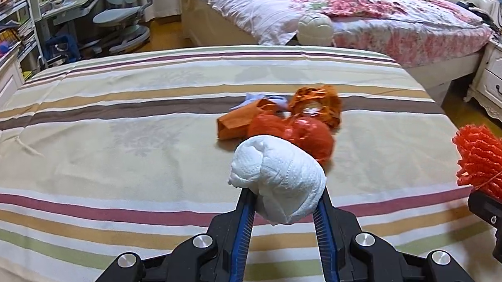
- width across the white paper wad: 2.9 cm
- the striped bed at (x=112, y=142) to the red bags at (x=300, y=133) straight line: 19.0 cm
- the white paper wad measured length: 4.4 cm
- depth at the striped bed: 22.1 cm
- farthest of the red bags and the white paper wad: the red bags
